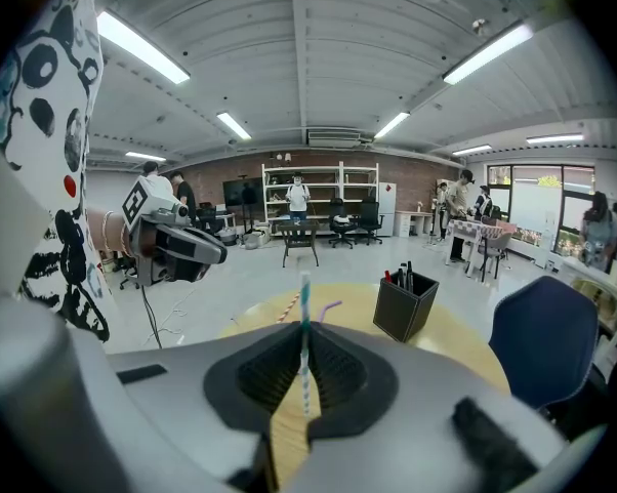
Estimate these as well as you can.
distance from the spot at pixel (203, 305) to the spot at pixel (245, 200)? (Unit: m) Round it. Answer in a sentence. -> The distance separating the spot at pixel (203, 305) and the spot at pixel (245, 200) is roughly 3.5 metres.
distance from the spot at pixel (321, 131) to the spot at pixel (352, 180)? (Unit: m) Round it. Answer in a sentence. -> The distance separating the spot at pixel (321, 131) and the spot at pixel (352, 180) is roughly 1.7 metres.
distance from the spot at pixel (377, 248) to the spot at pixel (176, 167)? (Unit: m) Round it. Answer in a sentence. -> The distance separating the spot at pixel (377, 248) and the spot at pixel (176, 167) is roughly 6.7 metres.
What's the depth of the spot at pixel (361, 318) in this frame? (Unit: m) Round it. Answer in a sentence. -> The photo places the spot at pixel (361, 318) at a depth of 0.4 metres.
